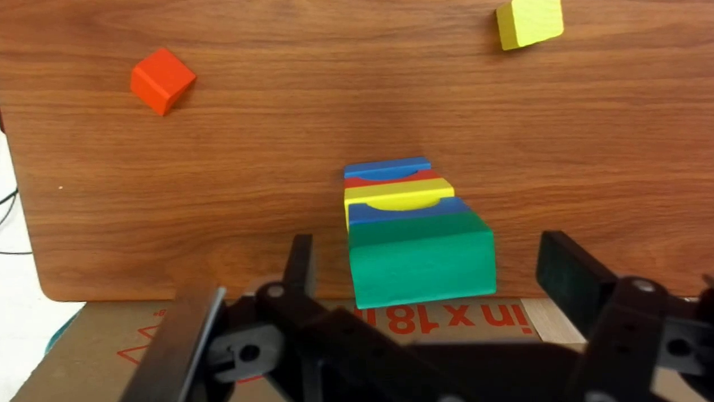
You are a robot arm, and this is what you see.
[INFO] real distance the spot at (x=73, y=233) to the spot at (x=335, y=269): 210mm.
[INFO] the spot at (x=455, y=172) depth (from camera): 314mm.
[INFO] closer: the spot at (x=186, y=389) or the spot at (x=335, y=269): The spot at (x=186, y=389).
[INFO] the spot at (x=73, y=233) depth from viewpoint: 330mm.
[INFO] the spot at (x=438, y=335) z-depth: 333mm.
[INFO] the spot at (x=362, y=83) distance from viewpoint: 297mm.
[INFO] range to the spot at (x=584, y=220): 324mm.
